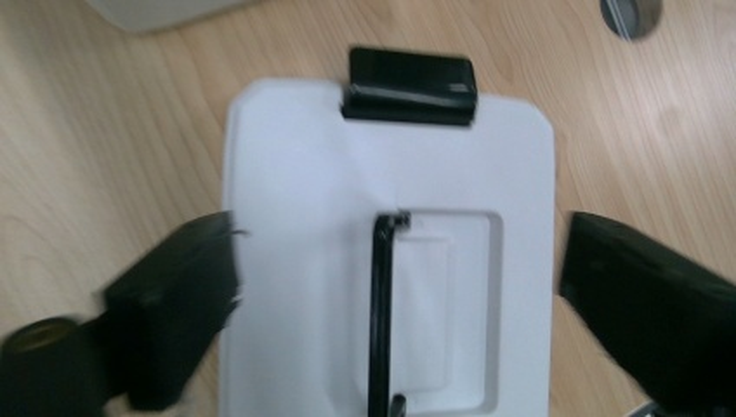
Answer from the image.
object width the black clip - 3.4 cm
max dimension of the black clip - 6.4 cm
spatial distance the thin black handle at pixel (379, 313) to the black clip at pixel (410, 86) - 11.1 cm
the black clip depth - 18.3 cm
